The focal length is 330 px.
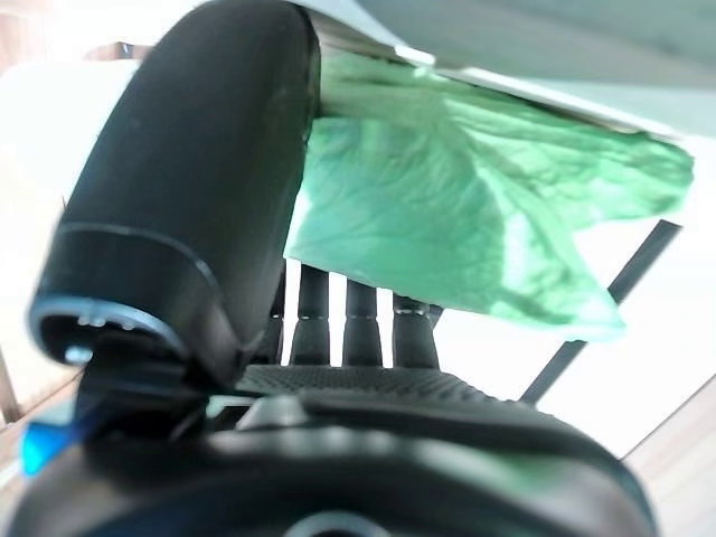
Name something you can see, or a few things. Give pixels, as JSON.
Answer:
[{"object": "green leaves", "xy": [470, 214]}]

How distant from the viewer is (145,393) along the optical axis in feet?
0.16

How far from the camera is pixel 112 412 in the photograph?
0.160 feet

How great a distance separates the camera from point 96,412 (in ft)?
0.16

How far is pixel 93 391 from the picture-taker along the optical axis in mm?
49
